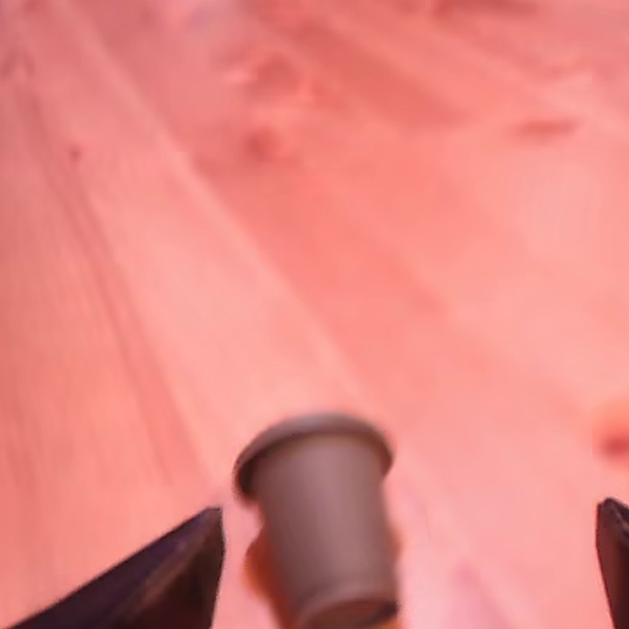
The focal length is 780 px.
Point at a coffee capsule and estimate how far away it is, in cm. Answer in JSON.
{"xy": [317, 523], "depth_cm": 15.6}
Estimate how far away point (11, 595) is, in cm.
17.5
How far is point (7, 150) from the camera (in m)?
0.373
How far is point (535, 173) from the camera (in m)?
0.335
